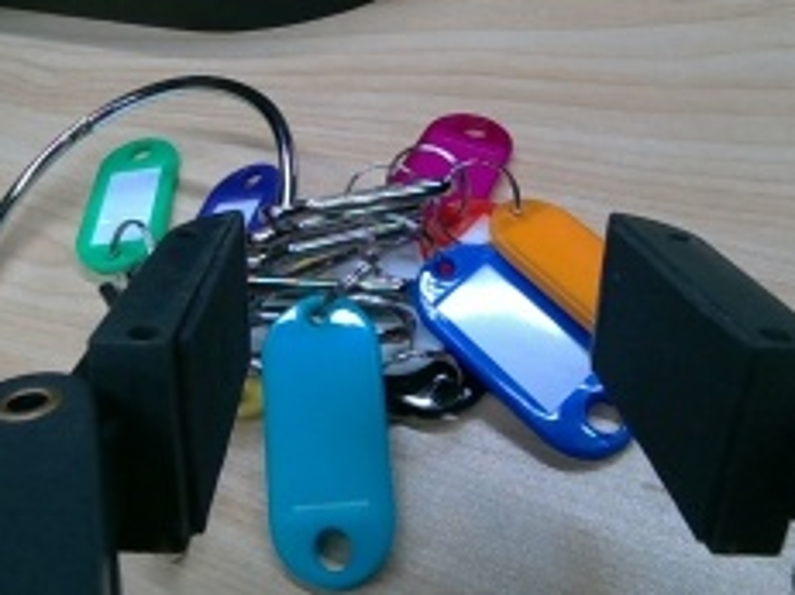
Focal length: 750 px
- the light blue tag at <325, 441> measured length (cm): 4.8
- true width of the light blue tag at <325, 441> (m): 0.020
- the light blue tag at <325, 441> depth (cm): 12.4
